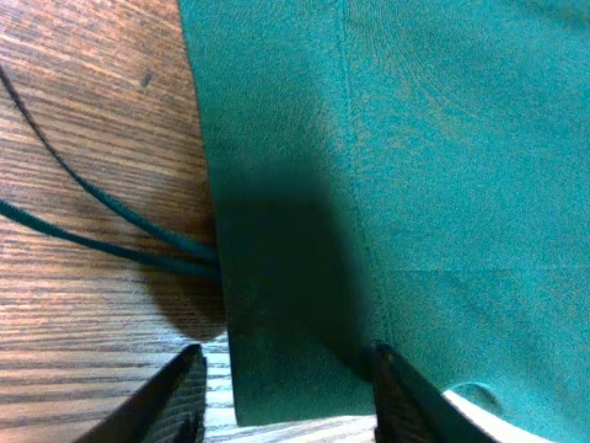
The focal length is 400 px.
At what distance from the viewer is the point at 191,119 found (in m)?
0.103

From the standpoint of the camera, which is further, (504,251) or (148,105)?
(504,251)

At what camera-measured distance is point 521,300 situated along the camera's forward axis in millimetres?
147

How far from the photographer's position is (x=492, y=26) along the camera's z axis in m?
0.123

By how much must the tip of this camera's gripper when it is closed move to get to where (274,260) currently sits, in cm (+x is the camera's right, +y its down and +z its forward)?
(-0.4, -2.3, 1.6)

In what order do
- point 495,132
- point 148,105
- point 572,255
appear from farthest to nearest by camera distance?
point 572,255
point 495,132
point 148,105

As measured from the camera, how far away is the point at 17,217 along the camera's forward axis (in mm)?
87

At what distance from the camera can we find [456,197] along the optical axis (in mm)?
132

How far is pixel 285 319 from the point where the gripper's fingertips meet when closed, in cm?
1.8

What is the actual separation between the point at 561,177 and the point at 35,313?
18.0 centimetres

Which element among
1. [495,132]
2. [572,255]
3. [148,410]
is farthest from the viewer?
[572,255]

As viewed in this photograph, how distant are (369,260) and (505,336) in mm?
65

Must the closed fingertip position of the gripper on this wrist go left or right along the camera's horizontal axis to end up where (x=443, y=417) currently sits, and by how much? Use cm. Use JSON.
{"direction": "right", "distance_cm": 2.4}

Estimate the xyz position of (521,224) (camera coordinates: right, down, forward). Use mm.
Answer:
(83, 1, 146)

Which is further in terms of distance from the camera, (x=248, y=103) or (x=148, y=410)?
(x=248, y=103)

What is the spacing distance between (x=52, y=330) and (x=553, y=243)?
17.2cm

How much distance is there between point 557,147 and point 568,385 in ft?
0.307

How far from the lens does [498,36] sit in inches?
4.87

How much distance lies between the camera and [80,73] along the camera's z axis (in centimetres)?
8.6

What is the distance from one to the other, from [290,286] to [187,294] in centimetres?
3.2

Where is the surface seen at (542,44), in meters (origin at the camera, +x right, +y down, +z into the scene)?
(0.083, -0.059, 0.132)

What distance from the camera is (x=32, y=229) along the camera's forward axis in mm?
90

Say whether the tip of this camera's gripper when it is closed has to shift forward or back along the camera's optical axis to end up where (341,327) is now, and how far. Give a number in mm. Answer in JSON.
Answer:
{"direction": "forward", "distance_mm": 19}

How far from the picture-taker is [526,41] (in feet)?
0.423

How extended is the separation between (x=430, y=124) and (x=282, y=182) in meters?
0.051

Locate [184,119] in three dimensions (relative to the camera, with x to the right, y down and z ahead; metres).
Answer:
(-0.028, -0.026, 0.102)

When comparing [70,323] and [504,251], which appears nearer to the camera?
[70,323]
